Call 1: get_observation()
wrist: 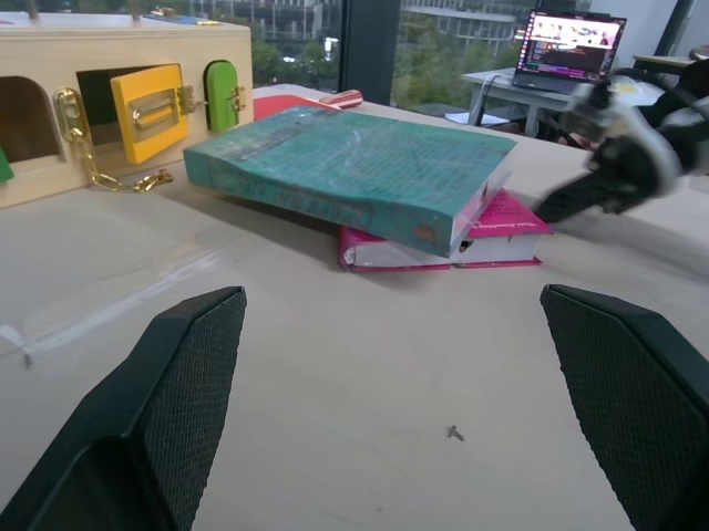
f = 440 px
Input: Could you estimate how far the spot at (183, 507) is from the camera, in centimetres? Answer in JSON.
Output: {"result_cm": 6.6}
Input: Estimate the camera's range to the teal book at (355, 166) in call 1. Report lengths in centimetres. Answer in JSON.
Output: {"result_cm": 34.6}
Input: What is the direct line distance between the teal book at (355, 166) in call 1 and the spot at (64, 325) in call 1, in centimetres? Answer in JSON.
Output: {"result_cm": 22.3}
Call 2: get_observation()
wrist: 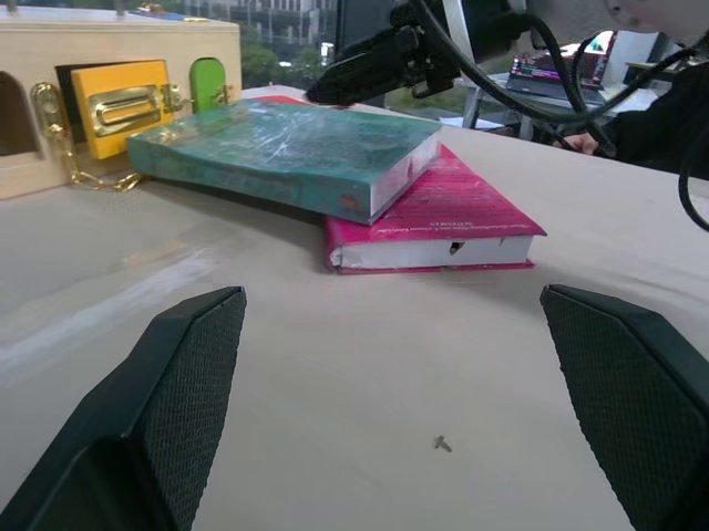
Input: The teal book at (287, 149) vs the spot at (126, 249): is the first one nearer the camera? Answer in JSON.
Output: {"result": false}
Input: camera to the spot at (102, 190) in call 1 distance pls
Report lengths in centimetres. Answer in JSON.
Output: {"result_cm": 38.4}
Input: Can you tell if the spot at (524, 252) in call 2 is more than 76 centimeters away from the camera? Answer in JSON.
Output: {"result": false}
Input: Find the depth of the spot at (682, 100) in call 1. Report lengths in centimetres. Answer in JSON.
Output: {"result_cm": 32.1}
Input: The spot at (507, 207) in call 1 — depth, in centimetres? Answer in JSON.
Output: {"result_cm": 34.9}
